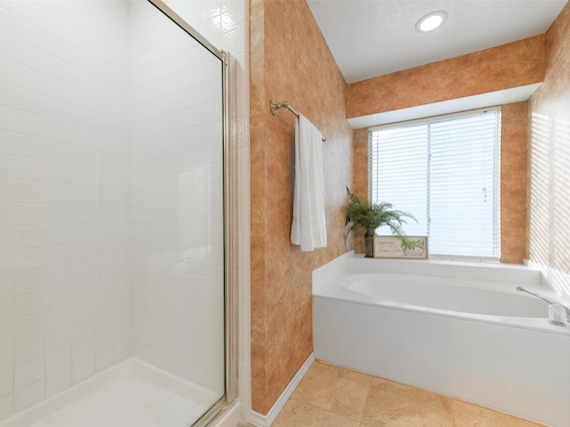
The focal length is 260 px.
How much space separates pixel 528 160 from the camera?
235cm

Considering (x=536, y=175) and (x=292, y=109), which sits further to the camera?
(x=536, y=175)

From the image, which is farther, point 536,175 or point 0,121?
point 536,175

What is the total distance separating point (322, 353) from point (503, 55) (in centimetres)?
277

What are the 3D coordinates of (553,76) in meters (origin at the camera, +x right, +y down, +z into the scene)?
(1.93, -0.99, 1.90)

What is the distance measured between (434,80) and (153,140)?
244cm

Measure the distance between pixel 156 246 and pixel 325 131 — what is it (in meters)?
1.53

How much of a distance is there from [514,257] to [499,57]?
175 cm

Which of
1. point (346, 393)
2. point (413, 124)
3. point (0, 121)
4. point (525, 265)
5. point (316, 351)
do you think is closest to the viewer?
point (0, 121)

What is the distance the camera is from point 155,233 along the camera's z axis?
1.60 m

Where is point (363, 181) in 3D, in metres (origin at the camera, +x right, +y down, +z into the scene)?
(0.90, -0.36, 3.01)

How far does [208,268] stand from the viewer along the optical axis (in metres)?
1.39

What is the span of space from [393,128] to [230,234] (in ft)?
7.97

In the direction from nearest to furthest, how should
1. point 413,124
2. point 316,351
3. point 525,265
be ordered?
point 316,351 → point 525,265 → point 413,124

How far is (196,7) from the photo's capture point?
4.70 ft

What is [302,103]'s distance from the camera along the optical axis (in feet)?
5.69

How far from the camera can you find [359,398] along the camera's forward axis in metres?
1.51

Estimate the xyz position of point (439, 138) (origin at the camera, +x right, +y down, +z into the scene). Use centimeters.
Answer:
(160, -78, 274)

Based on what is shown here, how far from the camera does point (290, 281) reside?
155 cm

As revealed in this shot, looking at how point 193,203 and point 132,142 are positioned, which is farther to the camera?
point 132,142

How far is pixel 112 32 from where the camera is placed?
1.64 meters

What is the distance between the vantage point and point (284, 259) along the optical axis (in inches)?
58.4

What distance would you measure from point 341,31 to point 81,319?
262 centimetres
